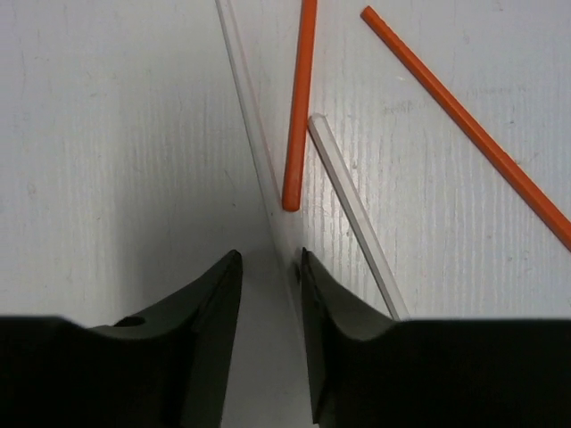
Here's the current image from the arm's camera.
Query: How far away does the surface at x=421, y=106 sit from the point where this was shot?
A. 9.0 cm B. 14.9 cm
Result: B
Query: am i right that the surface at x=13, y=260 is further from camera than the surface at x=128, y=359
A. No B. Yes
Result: B
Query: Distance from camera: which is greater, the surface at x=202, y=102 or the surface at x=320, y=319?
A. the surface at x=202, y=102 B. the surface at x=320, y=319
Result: A
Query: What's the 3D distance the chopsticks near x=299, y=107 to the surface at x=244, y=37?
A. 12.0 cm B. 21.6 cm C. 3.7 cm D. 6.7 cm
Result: C
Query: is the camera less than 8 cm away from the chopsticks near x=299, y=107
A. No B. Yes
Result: A
